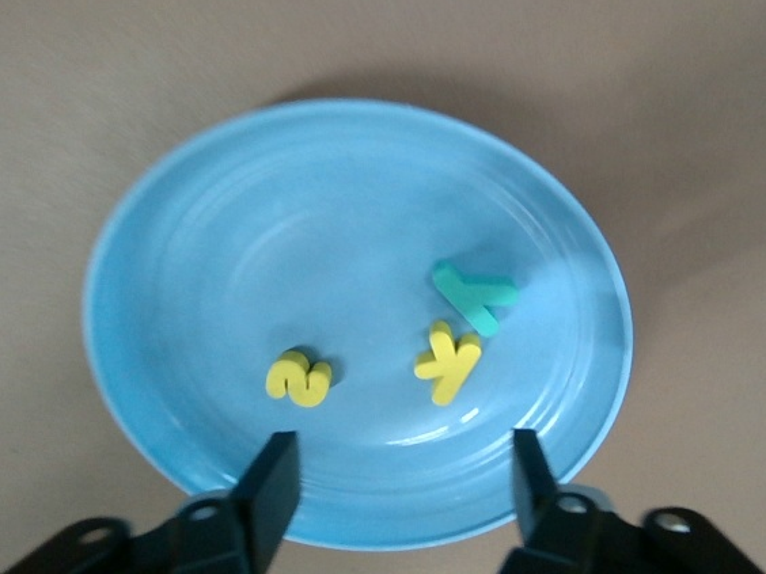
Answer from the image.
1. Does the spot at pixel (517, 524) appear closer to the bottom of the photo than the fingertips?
Yes
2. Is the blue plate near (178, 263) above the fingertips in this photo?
Yes
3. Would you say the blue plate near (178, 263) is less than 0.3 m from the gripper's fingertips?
Yes
